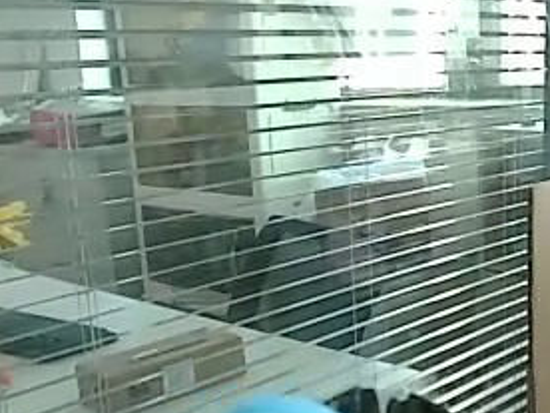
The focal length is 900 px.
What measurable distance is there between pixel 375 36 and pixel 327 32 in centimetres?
7.6

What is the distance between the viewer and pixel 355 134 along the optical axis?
1.011 m

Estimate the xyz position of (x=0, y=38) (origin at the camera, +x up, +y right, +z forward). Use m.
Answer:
(0.123, -0.199, 0.729)

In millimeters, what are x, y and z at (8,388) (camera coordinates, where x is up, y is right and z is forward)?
(-147, -211, 763)

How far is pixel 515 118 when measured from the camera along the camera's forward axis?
122.2cm

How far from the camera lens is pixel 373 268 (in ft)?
3.437

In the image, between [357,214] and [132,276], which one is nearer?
[132,276]

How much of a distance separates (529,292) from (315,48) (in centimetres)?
52.9

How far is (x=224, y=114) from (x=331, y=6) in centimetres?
18.5

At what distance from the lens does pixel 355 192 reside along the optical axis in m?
1.019

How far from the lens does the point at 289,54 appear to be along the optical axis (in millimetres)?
934

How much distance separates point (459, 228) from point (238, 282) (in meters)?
0.367

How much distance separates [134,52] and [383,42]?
0.330 metres

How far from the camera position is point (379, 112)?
3.390 feet

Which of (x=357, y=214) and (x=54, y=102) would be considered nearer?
(x=54, y=102)

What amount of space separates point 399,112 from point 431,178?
0.101m

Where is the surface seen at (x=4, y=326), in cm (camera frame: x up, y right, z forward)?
(-9.6, -21.0, 75.5)

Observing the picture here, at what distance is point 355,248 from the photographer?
1027mm

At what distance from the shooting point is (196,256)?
877mm

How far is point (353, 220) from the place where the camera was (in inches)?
40.16

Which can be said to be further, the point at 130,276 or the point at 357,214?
the point at 357,214
